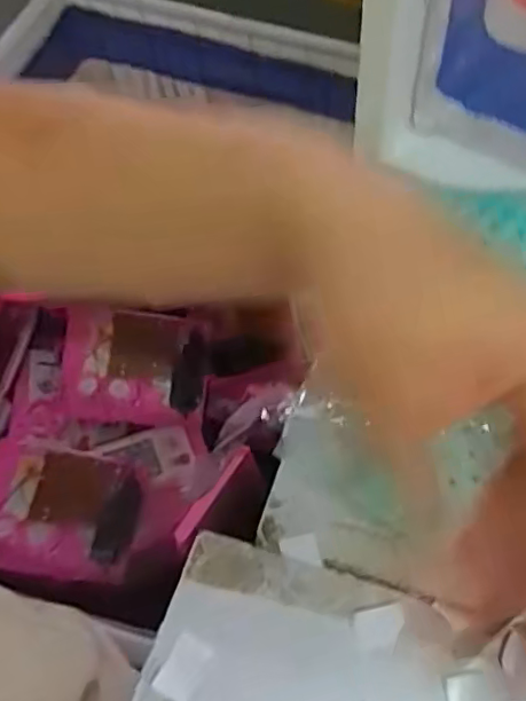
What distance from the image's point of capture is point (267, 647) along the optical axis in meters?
0.328

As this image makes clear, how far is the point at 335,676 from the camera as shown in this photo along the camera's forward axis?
1.044 ft

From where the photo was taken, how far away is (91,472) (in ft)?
2.447

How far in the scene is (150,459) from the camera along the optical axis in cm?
78.7

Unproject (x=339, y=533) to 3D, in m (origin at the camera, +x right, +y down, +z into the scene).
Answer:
(0.044, 0.100, 0.338)

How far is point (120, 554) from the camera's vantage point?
733 mm

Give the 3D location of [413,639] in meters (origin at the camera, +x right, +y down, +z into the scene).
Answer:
(0.079, 0.152, 0.316)

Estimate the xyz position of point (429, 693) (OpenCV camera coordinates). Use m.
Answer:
(0.085, 0.176, 0.305)

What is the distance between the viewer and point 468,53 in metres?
0.492

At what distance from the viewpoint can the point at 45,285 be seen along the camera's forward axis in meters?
0.286

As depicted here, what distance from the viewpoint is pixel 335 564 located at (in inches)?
13.19

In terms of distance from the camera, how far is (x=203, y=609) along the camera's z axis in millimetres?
338

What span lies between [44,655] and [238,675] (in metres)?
0.158
